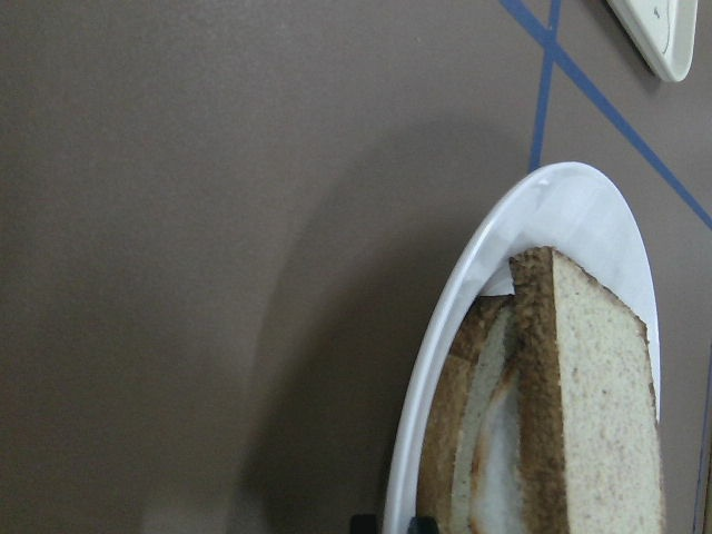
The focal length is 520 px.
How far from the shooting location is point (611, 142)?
315 mm

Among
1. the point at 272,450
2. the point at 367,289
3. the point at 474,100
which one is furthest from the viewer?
the point at 474,100

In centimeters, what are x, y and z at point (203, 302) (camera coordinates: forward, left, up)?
(12.8, 3.8, -0.8)

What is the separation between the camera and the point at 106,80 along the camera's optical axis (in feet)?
0.363

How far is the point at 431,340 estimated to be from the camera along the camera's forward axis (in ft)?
0.488

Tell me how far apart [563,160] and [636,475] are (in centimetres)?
15.3

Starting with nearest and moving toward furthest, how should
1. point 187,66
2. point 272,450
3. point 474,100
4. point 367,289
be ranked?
1. point 187,66
2. point 272,450
3. point 367,289
4. point 474,100

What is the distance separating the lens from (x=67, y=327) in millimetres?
107

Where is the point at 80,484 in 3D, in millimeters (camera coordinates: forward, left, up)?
(110, 59, -46)

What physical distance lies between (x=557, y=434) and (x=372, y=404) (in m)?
0.060

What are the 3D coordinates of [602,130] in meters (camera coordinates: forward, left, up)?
(0.304, -0.145, 0.082)

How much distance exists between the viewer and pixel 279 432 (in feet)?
0.480

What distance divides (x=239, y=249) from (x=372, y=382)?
0.219 feet

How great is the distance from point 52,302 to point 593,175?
19.1 centimetres

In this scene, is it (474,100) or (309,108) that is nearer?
(309,108)

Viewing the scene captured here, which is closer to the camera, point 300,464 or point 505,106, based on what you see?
point 300,464

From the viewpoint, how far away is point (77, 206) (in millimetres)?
108

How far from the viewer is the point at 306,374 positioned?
15.2cm

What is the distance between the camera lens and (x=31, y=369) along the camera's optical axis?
103 millimetres

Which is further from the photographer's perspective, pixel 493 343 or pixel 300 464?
pixel 493 343

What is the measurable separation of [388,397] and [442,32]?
0.135 metres

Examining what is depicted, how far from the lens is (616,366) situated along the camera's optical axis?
212 millimetres

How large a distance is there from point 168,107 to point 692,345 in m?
0.513
